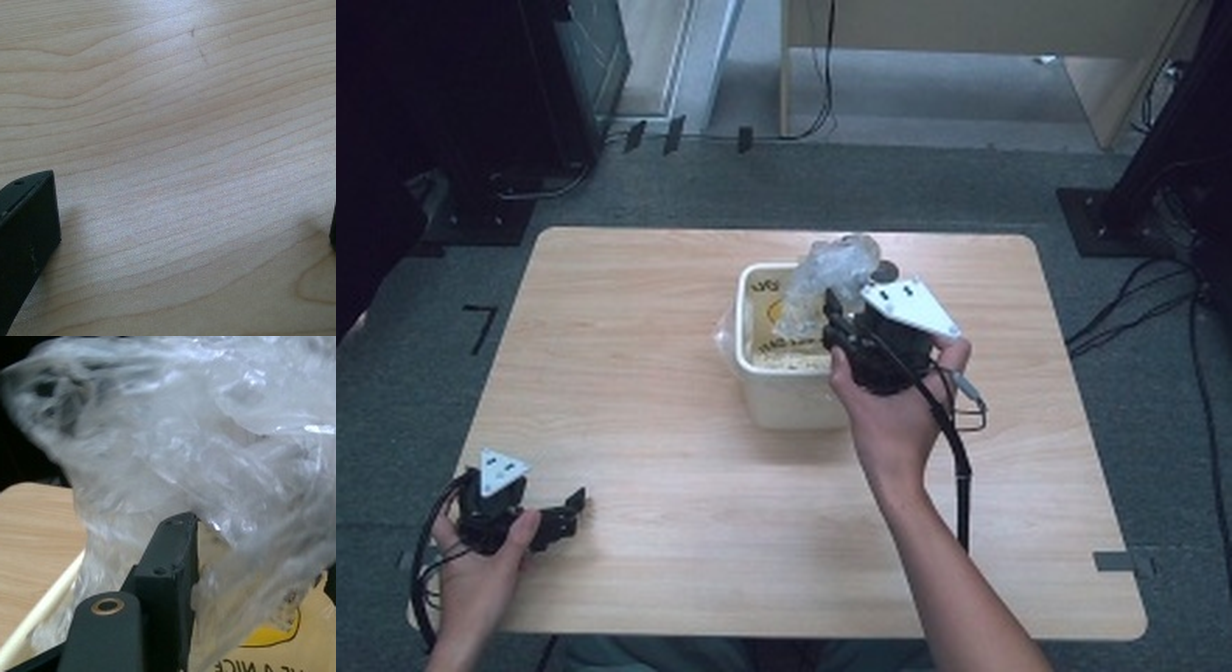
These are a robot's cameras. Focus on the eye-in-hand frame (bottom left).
The camera is separated from pixel [35, 585] by 438 millimeters.
The estimated depth of pixel [13, 522] from the camera is 552 millimeters.
Measured in 3D, the distance from the yellow smiley bag seen at [275, 669] to pixel [177, 508] is 207 millimeters.
The distance from the camera to pixel [0, 459] comes out to 1309 millimeters.
A string stretched from pixel [316, 643] to pixel [13, 522] would measure 442 millimeters.
Measured from the camera, the closer of the yellow smiley bag seen at [275, 669] and pixel [128, 627] is pixel [128, 627].
Looking through the camera, pixel [177, 508] is about 99 millimeters away.
Between pixel [158, 622] and pixel [316, 643], the nearer to the camera turns out to be pixel [158, 622].
